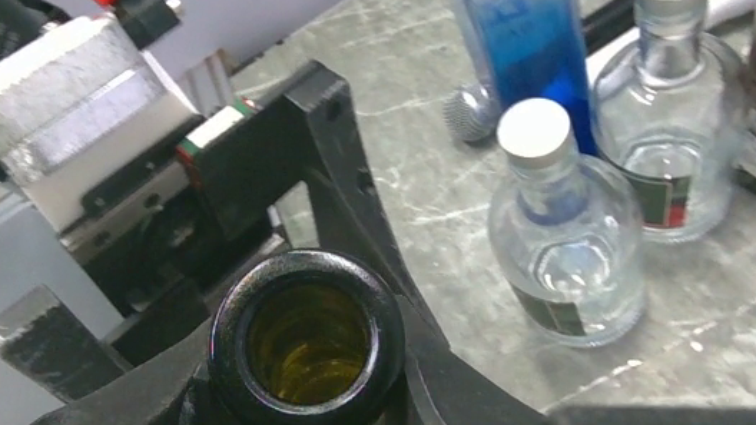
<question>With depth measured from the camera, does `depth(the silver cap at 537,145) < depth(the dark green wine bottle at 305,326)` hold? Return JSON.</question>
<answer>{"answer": "no"}</answer>
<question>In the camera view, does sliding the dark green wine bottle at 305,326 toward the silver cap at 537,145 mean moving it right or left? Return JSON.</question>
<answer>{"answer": "right"}</answer>
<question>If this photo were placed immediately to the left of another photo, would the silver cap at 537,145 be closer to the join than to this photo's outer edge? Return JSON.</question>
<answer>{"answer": "yes"}</answer>
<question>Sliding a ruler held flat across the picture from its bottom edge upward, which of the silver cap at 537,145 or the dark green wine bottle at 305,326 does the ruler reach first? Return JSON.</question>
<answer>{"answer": "the dark green wine bottle"}</answer>
